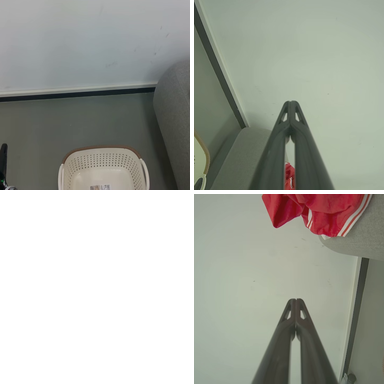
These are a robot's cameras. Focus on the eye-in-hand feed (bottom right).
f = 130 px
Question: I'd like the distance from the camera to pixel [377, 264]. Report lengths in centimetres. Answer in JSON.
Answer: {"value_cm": 60.0}

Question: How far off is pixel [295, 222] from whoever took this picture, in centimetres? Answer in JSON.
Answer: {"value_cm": 57.3}

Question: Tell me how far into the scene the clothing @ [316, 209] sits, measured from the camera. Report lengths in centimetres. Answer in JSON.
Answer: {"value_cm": 21.0}

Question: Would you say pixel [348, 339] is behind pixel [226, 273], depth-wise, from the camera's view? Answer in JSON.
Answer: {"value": true}

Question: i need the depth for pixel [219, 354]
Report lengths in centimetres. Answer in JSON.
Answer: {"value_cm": 81.1}

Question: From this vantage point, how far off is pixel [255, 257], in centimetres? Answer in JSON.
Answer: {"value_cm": 62.3}

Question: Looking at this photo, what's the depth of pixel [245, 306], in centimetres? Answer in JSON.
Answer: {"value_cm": 71.2}

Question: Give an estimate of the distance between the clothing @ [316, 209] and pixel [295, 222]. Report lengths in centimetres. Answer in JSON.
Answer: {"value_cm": 39.5}

